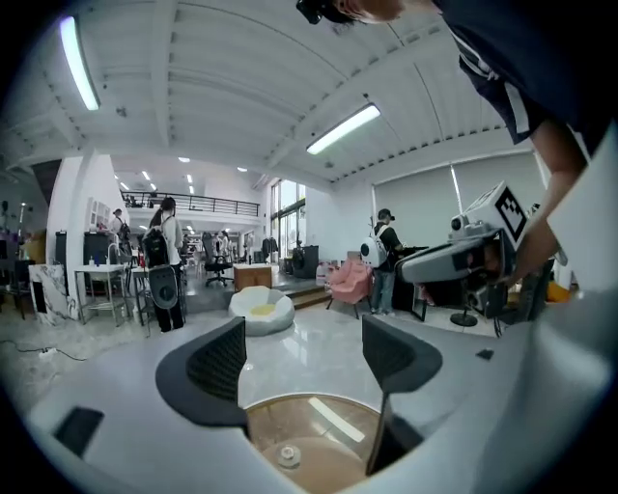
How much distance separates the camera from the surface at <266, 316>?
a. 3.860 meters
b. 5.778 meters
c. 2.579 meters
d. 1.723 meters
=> d. 1.723 meters
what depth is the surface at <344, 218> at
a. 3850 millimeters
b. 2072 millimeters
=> a. 3850 millimeters
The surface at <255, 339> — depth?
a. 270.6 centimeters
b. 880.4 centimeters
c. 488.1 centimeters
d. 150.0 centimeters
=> d. 150.0 centimeters
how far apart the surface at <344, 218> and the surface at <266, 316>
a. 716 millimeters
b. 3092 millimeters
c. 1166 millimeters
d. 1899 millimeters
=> b. 3092 millimeters
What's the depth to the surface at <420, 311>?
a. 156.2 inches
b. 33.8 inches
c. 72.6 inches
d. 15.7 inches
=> c. 72.6 inches
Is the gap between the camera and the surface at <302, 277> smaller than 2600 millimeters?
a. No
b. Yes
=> a. No
